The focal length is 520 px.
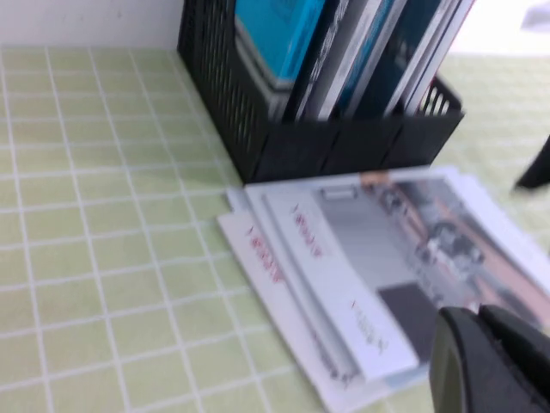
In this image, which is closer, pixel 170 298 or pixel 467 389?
pixel 467 389

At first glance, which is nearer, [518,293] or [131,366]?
[131,366]

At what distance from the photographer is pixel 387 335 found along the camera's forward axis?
0.455 m

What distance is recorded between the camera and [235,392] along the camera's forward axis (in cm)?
38.6

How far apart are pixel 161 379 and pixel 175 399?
0.018m

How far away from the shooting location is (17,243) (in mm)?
418

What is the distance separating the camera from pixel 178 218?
1.571 ft

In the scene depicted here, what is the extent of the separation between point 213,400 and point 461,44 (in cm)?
72.5

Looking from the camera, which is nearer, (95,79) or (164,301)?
(164,301)

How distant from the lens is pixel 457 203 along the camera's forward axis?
606mm

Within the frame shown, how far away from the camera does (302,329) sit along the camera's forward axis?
1.427 ft

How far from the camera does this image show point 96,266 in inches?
16.64

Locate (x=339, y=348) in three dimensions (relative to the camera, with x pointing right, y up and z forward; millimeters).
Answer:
(51, -113, 430)

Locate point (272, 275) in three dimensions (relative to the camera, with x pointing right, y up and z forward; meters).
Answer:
(-0.003, -0.057, 0.463)

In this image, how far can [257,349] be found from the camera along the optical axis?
413mm

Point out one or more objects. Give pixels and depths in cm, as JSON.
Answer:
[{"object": "book holder", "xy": [345, 151], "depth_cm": 54.3}, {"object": "similar brochure", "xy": [257, 249], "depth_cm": 47.7}]

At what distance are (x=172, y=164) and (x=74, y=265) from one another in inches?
5.89

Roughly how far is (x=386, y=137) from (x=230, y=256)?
8.49 inches
